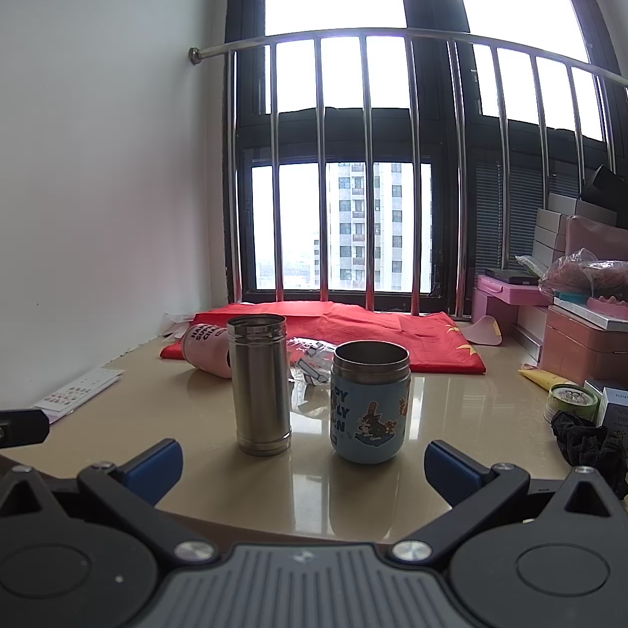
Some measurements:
[request] If the image were spun a whole turn in its own plane, would the blue cartoon cup lie to the left or right of the plastic wrapper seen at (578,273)?
[reply] left
[request] If the items were listed from top to bottom as they appear in the image, would the blue cartoon cup come after the plastic wrapper?
[reply] yes
[request] Ranked by vertical place in the image, with rank 1 nearest the top edge, which of the plastic wrapper or the blue cartoon cup has the higher-numbered rank?
[reply] the blue cartoon cup
[request] Would shifting the plastic wrapper a little to the right in the picture bring it closer to the blue cartoon cup there?
[reply] no
[request] Suppose a sound pulse were emitted from the camera. Which would it hit later, the plastic wrapper or the blue cartoon cup?
[reply] the plastic wrapper
[request] If the plastic wrapper and the blue cartoon cup swapped places, would the plastic wrapper look smaller to the camera afterward?
[reply] no
